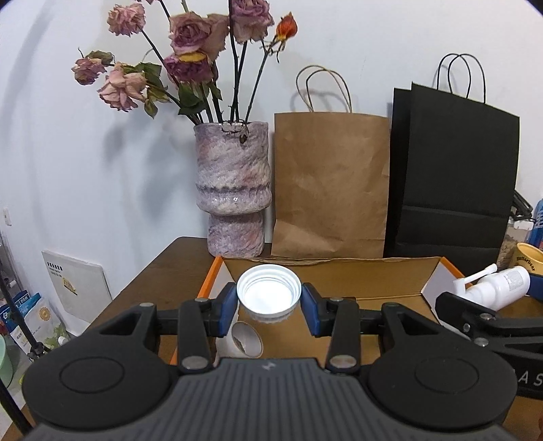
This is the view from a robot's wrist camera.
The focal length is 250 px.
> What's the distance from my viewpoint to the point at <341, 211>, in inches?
16.7 inches
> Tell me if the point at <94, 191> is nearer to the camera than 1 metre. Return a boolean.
true
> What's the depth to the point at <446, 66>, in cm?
34.6 centimetres
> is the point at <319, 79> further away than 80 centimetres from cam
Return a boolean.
false
